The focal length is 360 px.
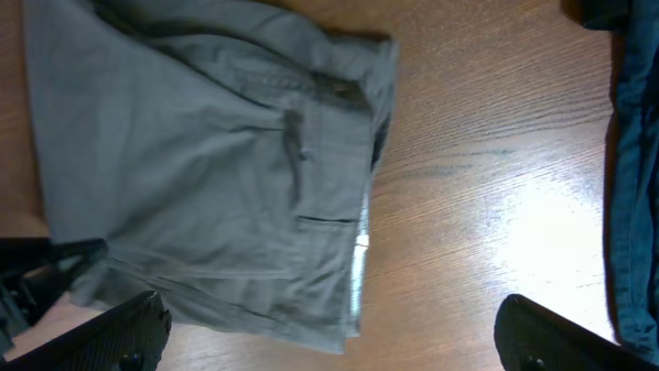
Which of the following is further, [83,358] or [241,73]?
[241,73]

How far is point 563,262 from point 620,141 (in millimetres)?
115

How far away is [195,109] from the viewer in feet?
0.84

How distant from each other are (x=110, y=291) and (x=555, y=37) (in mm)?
428

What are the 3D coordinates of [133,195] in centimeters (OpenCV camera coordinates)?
(-15.6, 0.8, 28.5)

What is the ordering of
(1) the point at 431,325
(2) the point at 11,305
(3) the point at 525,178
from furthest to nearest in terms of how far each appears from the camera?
(1) the point at 431,325
(3) the point at 525,178
(2) the point at 11,305

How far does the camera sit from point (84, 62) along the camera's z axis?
259mm

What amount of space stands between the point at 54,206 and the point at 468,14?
0.36 m

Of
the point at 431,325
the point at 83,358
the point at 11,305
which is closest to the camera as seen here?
the point at 83,358

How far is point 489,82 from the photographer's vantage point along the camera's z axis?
0.27 metres

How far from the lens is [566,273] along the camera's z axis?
0.33 meters

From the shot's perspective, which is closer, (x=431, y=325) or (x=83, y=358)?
(x=83, y=358)

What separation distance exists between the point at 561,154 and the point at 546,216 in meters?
0.06

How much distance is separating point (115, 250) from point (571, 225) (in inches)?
15.55

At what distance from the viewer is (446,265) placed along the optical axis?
0.33m

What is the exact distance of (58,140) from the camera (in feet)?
0.94

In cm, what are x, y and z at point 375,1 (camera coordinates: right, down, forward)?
(3.3, -13.3, 25.6)

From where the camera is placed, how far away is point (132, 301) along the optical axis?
8.3cm

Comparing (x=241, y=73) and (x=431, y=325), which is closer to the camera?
(x=241, y=73)

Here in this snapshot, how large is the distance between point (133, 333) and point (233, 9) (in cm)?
23.0

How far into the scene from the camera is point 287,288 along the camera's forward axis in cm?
30.0

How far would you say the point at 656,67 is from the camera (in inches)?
9.77

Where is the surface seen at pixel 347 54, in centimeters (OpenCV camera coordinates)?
(1.3, -9.4, 25.4)
